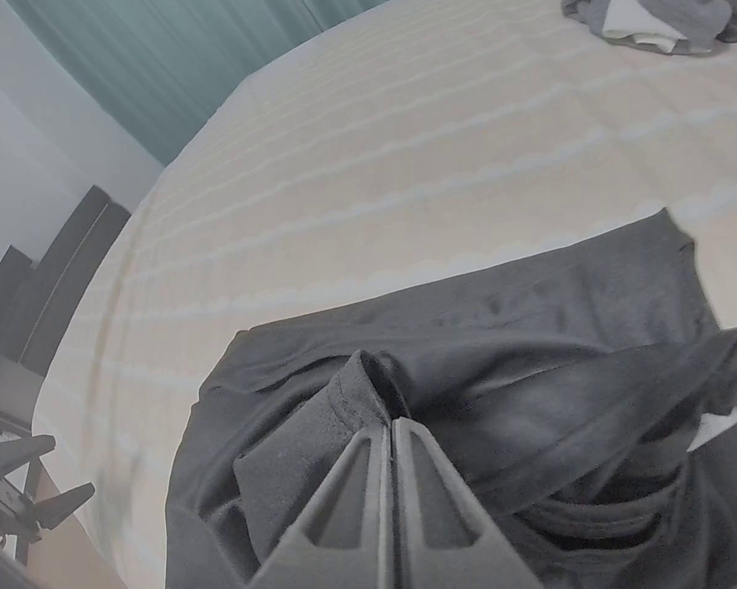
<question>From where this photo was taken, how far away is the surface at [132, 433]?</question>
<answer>271 mm.</answer>
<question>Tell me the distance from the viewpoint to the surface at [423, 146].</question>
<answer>266 mm.</answer>
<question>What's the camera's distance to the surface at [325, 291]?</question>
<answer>236 mm.</answer>
